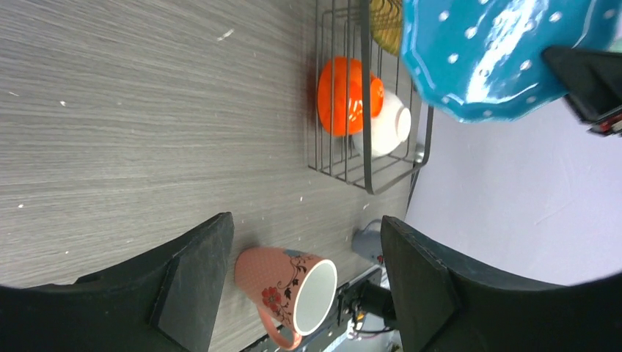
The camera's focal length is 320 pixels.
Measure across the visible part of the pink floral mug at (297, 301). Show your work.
Real size ≈ 10.4 cm
Opposite edges: (241, 289), (329, 308)
Size in the image = sqrt((329 - 241)^2 + (308 - 289)^2) = 90 px
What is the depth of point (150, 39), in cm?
25.6
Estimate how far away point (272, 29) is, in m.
0.365
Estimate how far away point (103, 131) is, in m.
0.238
